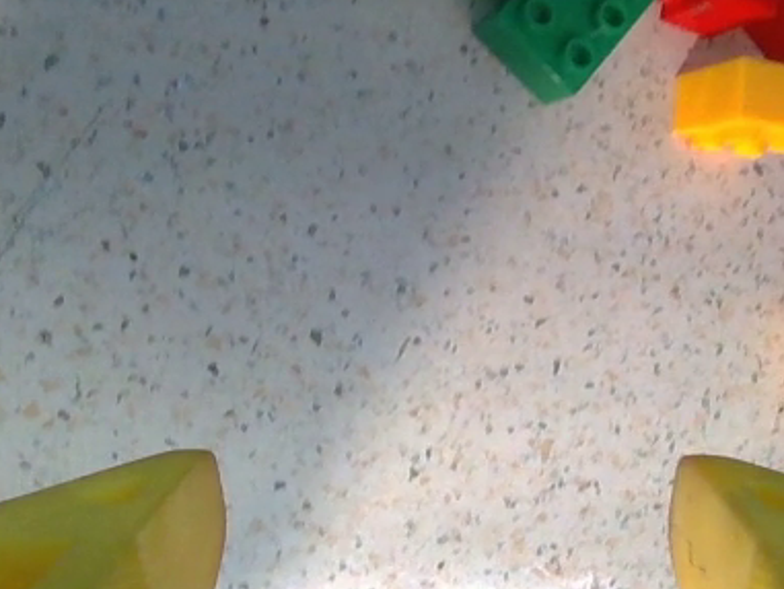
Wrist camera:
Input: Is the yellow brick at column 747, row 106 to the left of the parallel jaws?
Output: no
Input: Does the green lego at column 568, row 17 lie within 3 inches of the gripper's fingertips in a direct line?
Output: no
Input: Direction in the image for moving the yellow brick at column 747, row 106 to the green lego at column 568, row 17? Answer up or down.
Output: up
